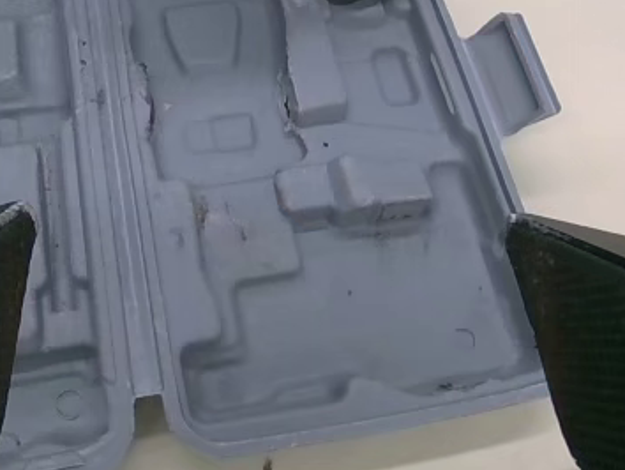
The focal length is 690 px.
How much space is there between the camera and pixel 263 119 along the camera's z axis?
0.240 m

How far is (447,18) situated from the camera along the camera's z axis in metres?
0.248

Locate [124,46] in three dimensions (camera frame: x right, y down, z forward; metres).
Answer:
(-0.064, -0.064, 0.224)

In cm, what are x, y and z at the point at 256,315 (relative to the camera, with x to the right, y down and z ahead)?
(-1.8, 2.5, 21.5)

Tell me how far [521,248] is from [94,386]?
0.463 ft

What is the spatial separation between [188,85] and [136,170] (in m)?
0.046

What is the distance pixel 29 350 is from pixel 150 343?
36 mm

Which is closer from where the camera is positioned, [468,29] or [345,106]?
[345,106]

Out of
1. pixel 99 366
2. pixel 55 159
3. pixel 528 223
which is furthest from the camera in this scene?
pixel 55 159

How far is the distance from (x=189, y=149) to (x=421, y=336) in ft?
0.317

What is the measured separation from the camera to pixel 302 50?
0.239 m

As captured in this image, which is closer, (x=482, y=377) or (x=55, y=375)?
(x=55, y=375)

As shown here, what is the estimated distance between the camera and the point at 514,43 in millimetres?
232

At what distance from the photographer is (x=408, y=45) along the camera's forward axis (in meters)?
0.257

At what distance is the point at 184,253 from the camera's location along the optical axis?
8.05 inches

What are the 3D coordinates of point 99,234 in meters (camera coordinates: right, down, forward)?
(-0.063, 0.000, 0.199)

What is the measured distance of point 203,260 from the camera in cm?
20.8

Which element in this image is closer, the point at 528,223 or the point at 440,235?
the point at 528,223

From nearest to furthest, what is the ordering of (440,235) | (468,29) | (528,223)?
(528,223) < (440,235) < (468,29)

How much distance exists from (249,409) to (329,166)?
0.262ft

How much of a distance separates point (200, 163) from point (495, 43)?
0.107m

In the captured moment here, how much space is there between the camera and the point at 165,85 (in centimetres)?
23.8

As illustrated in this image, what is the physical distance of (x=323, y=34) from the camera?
0.798 feet
